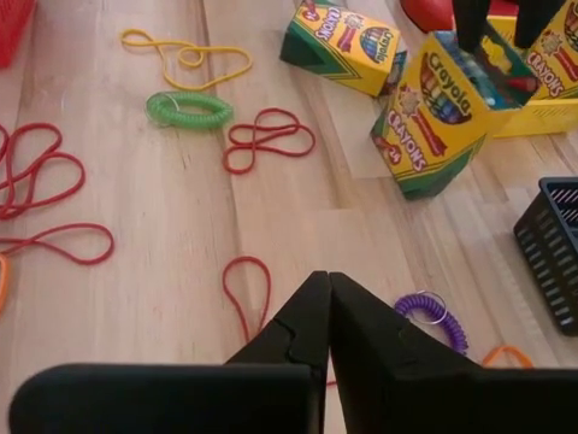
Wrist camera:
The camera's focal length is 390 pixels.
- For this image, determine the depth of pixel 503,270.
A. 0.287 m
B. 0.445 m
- A
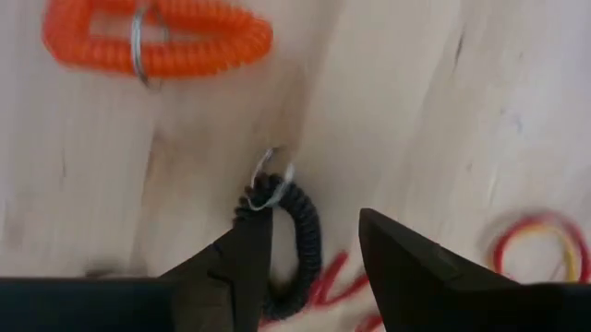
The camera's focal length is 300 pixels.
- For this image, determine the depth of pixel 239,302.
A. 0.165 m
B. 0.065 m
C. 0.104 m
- B
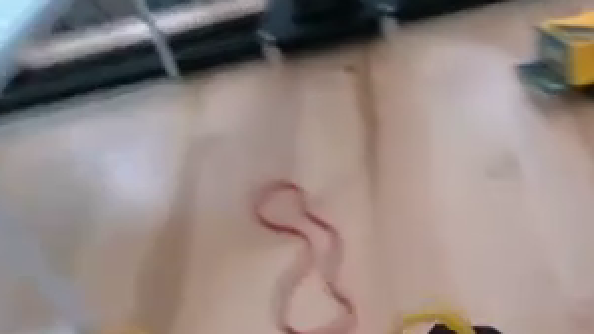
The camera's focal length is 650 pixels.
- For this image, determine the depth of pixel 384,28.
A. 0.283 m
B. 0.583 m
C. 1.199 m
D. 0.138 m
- B
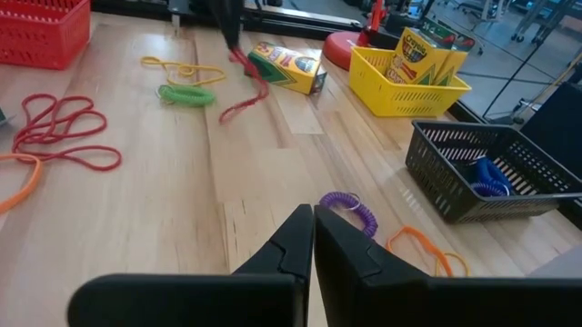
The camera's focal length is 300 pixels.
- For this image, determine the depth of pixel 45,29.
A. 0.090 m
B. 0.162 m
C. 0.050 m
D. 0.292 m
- D
